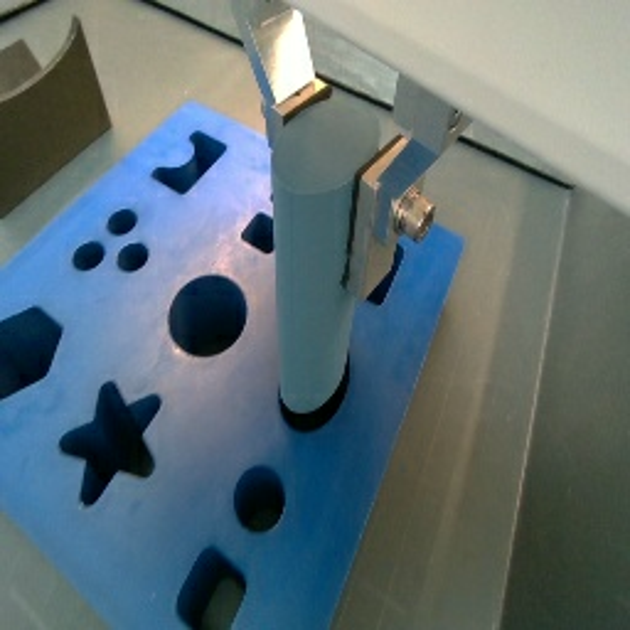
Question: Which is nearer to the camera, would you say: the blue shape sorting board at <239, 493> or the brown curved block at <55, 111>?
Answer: the blue shape sorting board

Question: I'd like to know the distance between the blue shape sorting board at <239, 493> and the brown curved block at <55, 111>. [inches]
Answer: 11.8 inches

